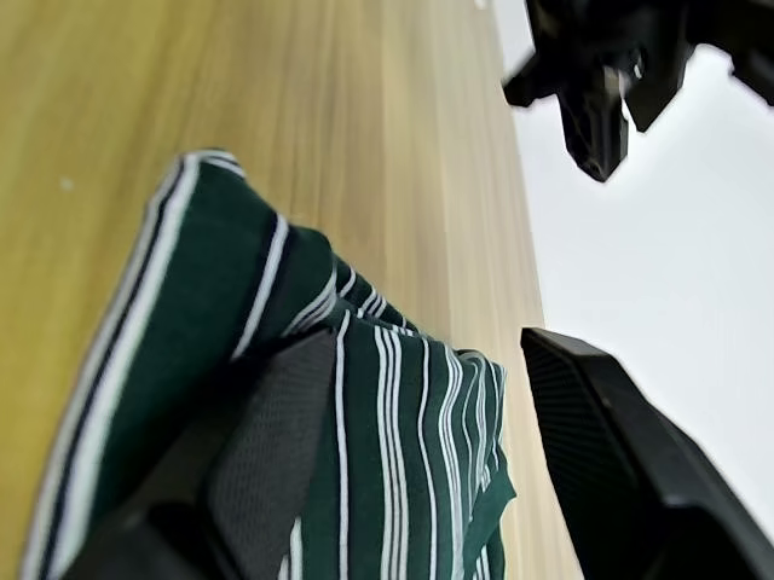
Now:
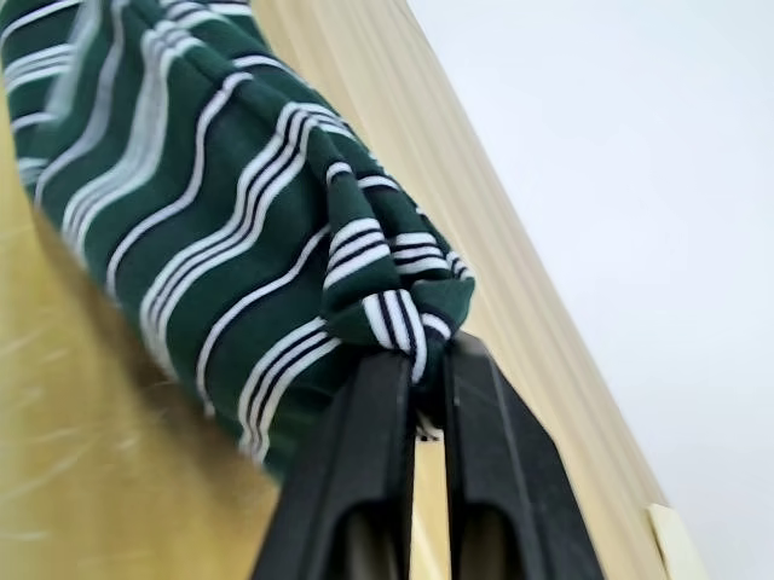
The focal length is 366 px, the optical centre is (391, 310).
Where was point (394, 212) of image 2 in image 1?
moved
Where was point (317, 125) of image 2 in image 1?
moved
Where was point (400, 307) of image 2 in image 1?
moved
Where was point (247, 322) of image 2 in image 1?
moved
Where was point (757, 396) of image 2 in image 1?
out of view
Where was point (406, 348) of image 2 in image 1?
moved
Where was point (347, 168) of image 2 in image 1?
moved
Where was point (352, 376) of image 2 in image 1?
on the gripper
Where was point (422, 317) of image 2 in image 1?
moved
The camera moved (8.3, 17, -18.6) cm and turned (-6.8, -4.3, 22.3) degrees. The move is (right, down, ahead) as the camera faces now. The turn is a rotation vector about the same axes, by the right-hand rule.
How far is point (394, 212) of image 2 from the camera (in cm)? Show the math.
Match in image 1: it moved, so can't triangulate
Depth ≈ 9.9 cm
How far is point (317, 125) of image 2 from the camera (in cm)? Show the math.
Match in image 1: it moved, so can't triangulate
Depth ≈ 10.3 cm
